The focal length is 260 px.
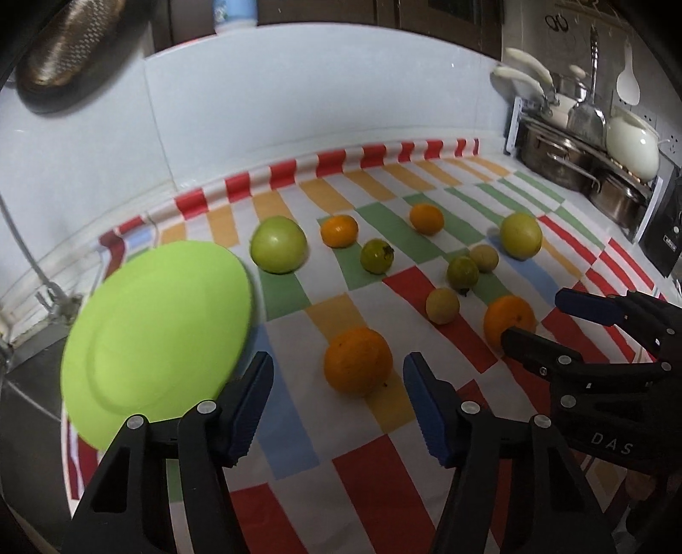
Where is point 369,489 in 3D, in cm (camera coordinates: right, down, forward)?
(1.7, 10.9, 11.3)

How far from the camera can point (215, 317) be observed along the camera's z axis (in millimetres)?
187

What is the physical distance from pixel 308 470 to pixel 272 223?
181 millimetres

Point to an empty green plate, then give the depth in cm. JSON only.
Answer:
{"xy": [157, 336], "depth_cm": 18.2}

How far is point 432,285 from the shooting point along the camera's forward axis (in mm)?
213

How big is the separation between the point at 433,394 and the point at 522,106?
698mm

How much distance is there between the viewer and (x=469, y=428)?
65mm

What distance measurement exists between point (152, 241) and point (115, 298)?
116mm

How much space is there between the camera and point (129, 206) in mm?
272

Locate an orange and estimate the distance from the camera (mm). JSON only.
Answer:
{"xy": [357, 360], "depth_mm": 134}

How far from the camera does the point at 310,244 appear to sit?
25.7 centimetres

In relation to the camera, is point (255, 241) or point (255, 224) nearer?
point (255, 241)

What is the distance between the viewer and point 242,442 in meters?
0.071

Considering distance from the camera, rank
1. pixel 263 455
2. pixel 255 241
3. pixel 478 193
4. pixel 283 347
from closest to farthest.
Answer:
pixel 263 455, pixel 283 347, pixel 255 241, pixel 478 193

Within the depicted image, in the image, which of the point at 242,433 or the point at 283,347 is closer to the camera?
the point at 242,433

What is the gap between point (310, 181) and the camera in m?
0.362

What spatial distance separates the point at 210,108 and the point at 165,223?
0.170 m

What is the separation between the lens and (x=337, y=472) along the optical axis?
12.0 cm

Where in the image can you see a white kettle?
(631, 142)

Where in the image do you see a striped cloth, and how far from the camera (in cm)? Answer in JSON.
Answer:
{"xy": [299, 448], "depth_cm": 13.1}

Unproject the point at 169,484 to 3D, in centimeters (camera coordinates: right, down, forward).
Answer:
(-10.7, 12.3, 10.4)

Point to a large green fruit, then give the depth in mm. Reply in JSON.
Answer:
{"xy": [277, 249], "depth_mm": 204}
